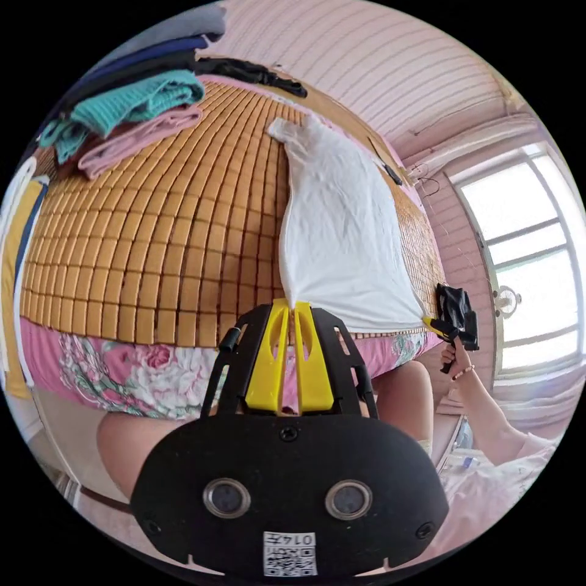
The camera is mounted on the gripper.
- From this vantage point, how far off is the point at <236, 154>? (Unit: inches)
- 10.7in
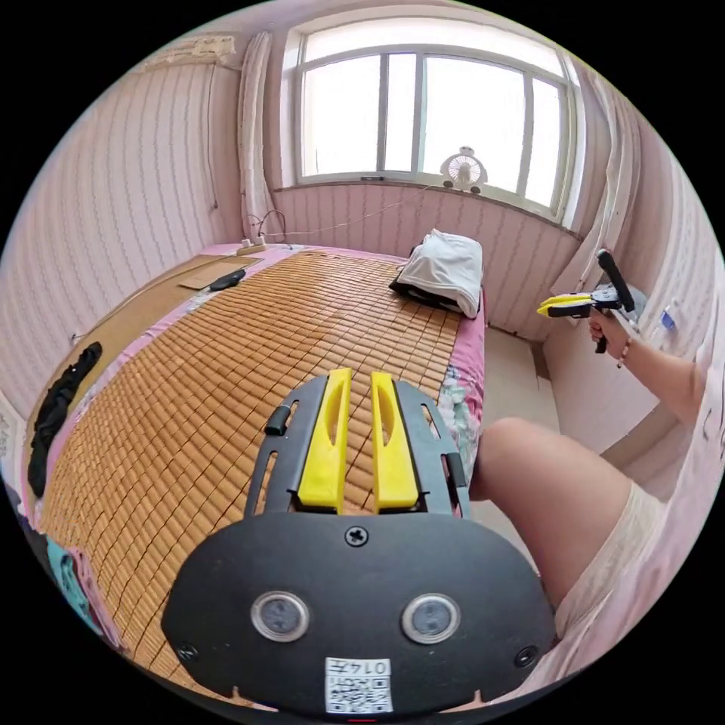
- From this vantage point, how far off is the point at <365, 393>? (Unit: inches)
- 16.2in
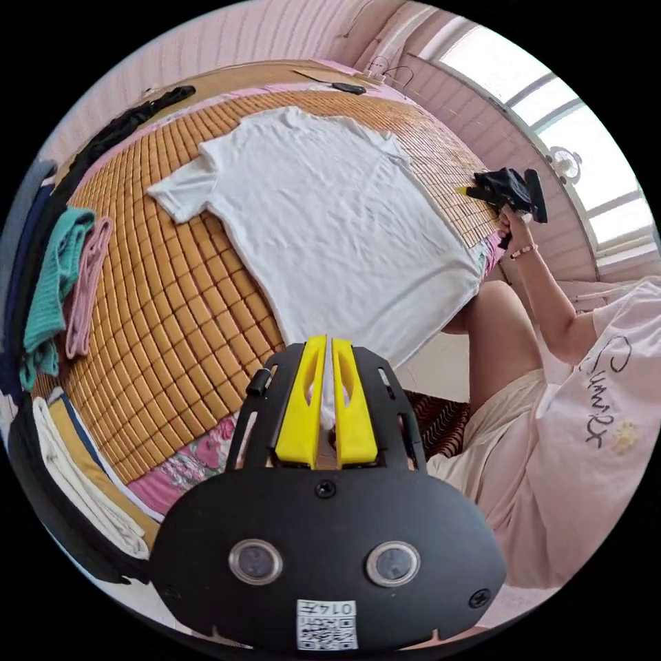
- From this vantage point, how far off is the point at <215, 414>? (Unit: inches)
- 9.5in
